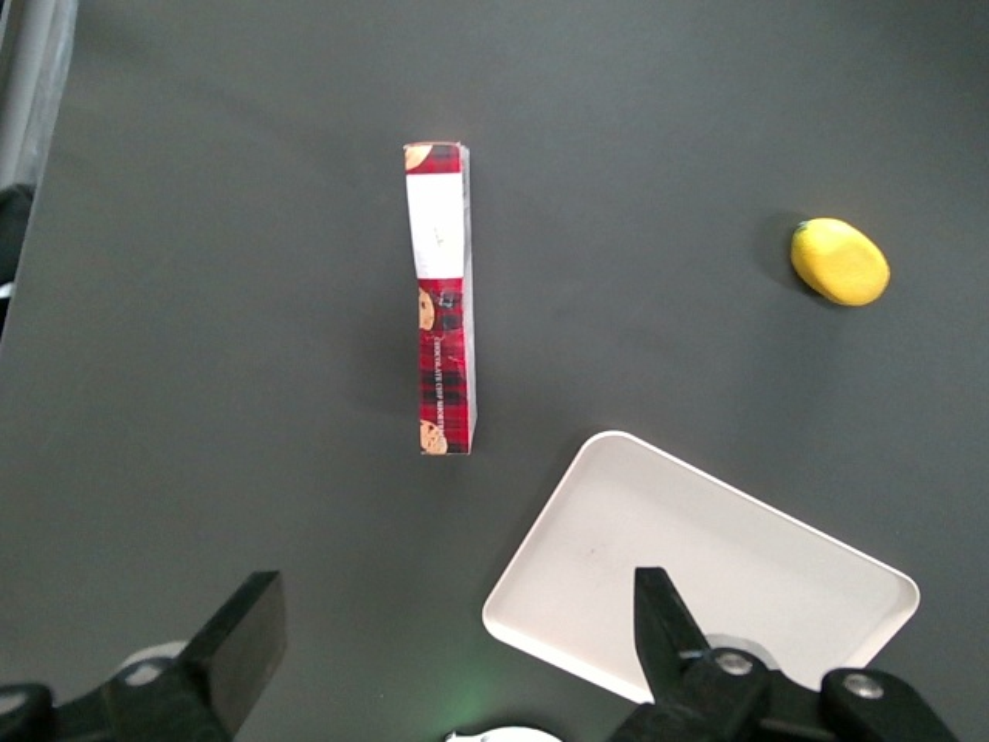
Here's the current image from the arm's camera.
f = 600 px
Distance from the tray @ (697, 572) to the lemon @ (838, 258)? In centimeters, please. Approximately 32.4 cm.
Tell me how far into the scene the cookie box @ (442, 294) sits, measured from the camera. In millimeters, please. Roughly 446 mm.
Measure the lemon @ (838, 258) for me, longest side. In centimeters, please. I'd put the lemon @ (838, 258) at 8.6 cm.
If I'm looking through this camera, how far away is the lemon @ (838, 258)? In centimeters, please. 46.3 cm.
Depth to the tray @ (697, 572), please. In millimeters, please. I'd estimate 599 mm.
